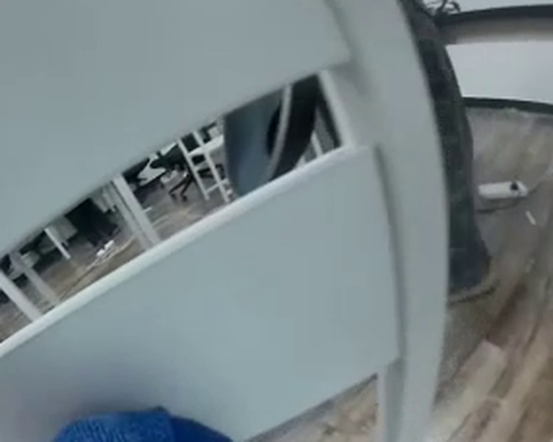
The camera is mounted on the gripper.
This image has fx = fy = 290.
Measure how far the spot at column 181, row 218 and the spot at column 113, row 256 are from each other. (Unit: m)
The distance is about 0.71 m.
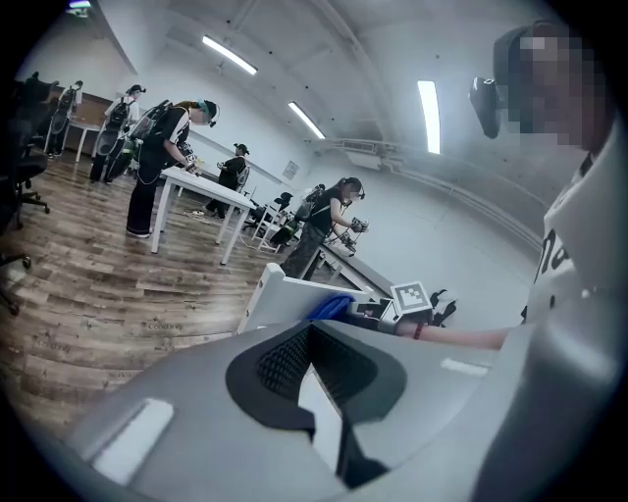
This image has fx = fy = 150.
Measure how far the spot at column 215, row 142 and the spot at column 177, row 237 are from each other. (Unit: m)
The distance is about 3.27 m.
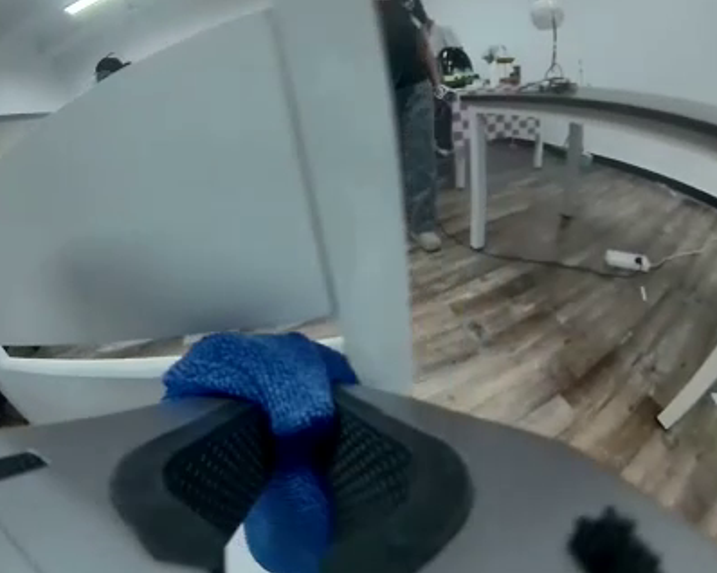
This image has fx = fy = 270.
Measure how far the spot at column 445, row 213 and the spot at column 431, row 172 are from each other. (Unit: m)
The distance is about 0.53 m.
